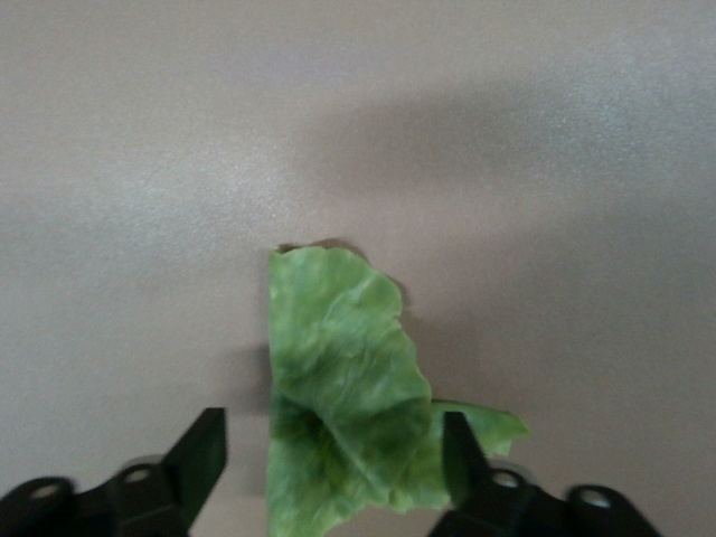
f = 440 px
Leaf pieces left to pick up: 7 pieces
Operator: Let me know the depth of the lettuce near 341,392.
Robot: 160mm
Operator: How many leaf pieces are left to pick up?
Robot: There are 7 pieces left to pick up.
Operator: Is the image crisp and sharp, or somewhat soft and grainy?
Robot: Somewhat soft and grainy
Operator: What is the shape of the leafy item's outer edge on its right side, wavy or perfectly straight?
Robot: Wavy and irregular
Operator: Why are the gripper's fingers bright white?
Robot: The gripper's fingers are not white; they are black.
